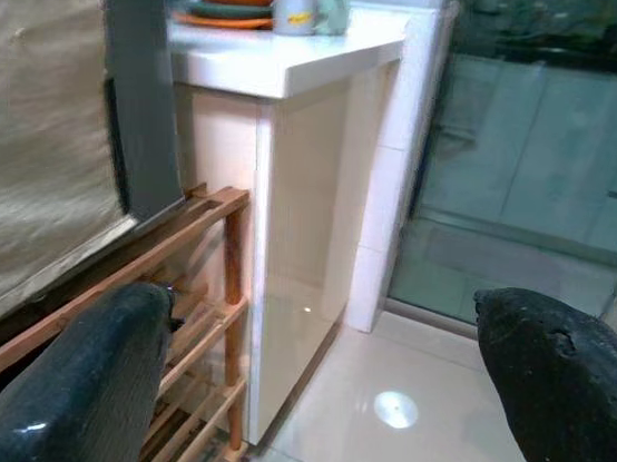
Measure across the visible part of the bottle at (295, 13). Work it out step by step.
Real size: about 7.6 cm
Opposite edges: (274, 13), (315, 13)
Apparent size = 315 - 274 = 41 px
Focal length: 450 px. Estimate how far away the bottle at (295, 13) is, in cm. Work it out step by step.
Distance = focal length * real size / apparent size = 450 * 7.6 / 41 = 83.4 cm
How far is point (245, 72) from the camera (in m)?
0.519
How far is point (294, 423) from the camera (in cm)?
101.2
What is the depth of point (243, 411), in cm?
82.8
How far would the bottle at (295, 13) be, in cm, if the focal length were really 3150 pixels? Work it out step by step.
Distance = focal length * real size / apparent size = 3150 * 7.6 / 41 = 583.9 cm
